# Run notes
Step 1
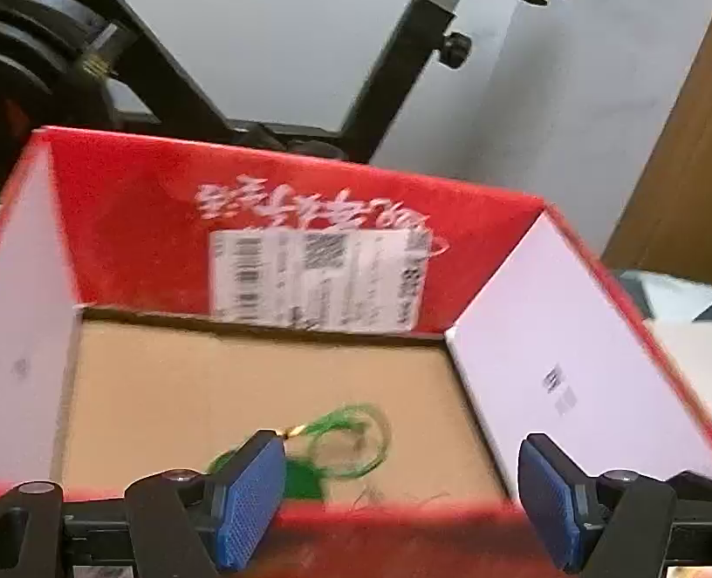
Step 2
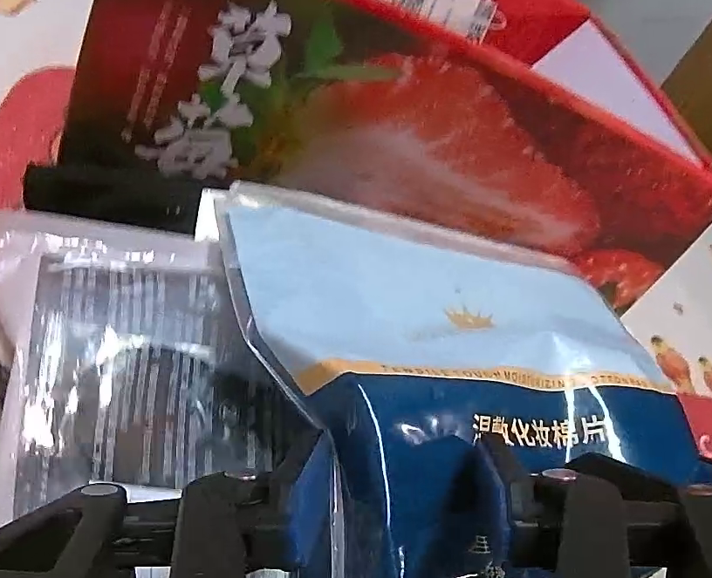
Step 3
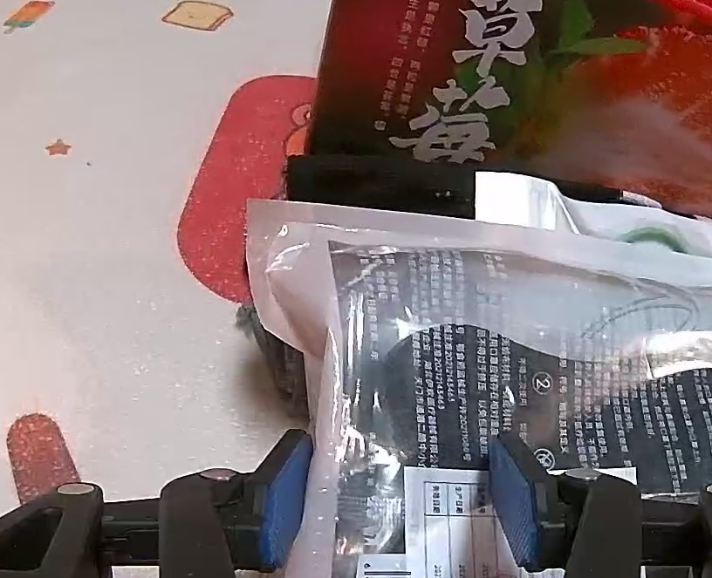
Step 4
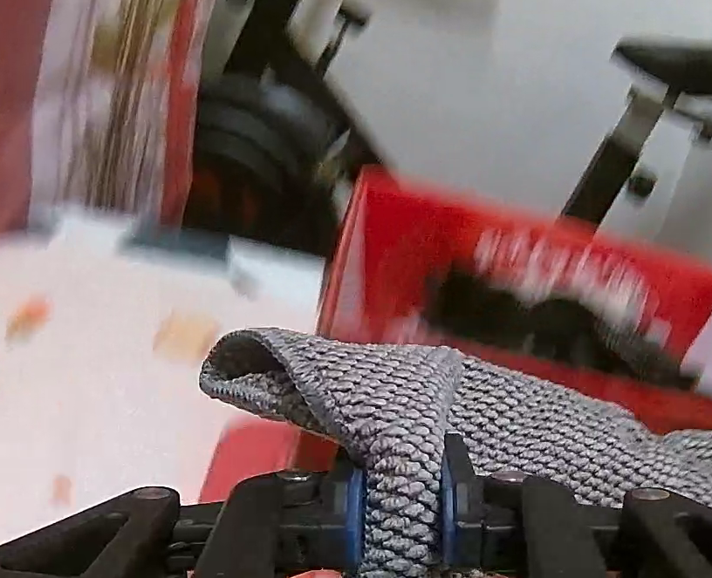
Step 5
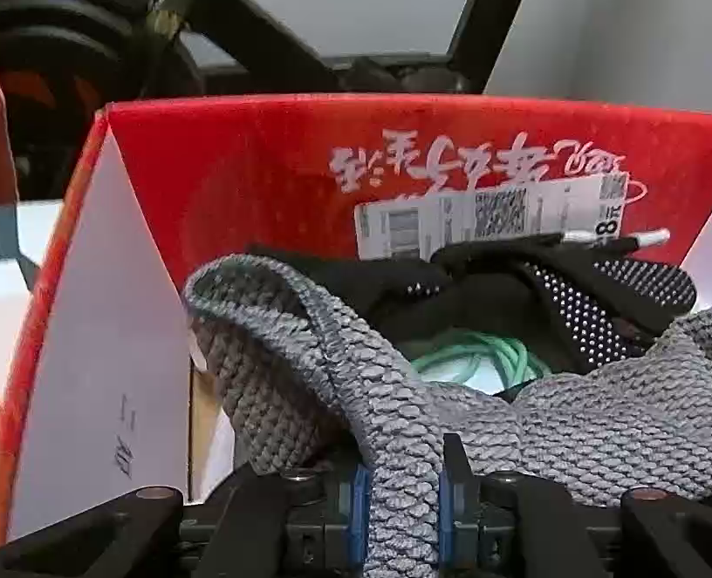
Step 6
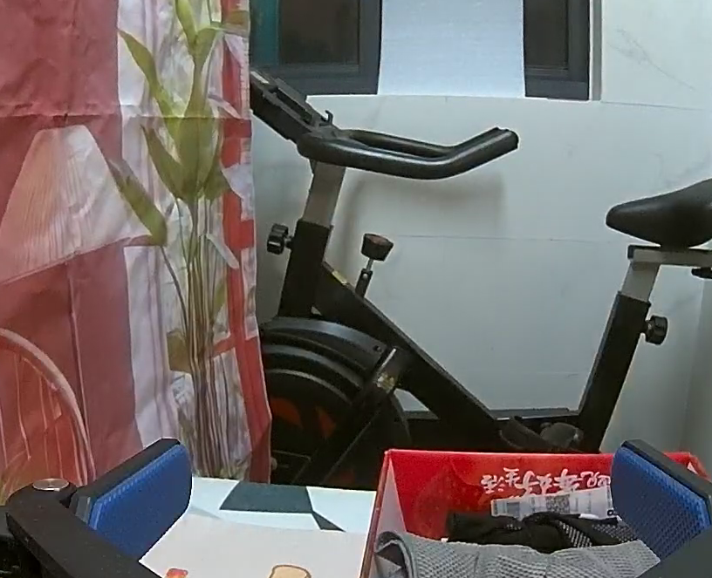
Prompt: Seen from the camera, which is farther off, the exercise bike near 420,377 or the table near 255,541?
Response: the exercise bike

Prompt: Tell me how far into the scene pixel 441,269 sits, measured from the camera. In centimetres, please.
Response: around 137.6 cm

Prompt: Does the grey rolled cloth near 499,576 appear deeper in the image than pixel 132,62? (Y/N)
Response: N

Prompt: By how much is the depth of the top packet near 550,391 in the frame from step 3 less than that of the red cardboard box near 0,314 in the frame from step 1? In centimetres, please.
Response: 6.7 cm

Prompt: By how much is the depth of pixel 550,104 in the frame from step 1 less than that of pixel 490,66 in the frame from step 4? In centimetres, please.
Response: 18.4 cm

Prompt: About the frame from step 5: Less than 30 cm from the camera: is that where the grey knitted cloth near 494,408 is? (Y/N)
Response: Y

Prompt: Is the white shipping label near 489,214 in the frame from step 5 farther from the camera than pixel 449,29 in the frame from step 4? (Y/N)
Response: N

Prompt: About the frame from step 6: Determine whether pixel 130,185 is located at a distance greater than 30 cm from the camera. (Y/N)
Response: Y

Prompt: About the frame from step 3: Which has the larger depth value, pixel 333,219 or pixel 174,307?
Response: pixel 174,307

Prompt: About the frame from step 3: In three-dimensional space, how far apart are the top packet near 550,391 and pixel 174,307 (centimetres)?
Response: around 13.1 cm

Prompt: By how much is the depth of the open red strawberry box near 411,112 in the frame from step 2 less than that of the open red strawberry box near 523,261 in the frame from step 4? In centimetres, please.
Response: 20.9 cm

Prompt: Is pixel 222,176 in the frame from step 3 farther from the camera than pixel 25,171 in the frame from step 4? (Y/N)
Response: N

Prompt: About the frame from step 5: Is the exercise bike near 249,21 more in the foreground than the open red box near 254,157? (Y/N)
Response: N

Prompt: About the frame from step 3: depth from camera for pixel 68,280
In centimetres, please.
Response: around 22.2 cm

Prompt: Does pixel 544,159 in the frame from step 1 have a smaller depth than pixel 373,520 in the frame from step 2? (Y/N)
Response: N

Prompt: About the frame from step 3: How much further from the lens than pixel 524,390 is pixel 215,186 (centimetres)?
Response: around 11.0 cm

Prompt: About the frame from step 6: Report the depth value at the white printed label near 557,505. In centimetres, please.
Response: around 58.1 cm

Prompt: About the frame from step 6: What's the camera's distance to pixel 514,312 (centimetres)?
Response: around 136.7 cm

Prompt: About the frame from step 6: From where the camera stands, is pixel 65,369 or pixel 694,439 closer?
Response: pixel 65,369

